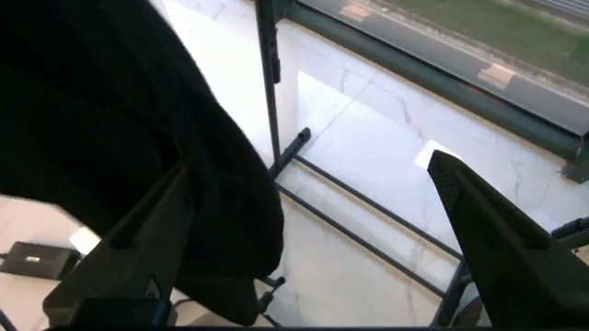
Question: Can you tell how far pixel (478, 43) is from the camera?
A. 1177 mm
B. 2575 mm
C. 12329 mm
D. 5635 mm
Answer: A

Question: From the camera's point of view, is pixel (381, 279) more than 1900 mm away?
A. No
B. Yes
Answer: A

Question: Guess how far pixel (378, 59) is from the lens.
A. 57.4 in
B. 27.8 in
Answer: A

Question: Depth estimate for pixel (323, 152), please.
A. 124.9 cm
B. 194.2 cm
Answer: A

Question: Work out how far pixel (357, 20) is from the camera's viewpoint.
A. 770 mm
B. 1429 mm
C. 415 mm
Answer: B

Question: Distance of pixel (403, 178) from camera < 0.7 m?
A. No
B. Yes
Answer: A

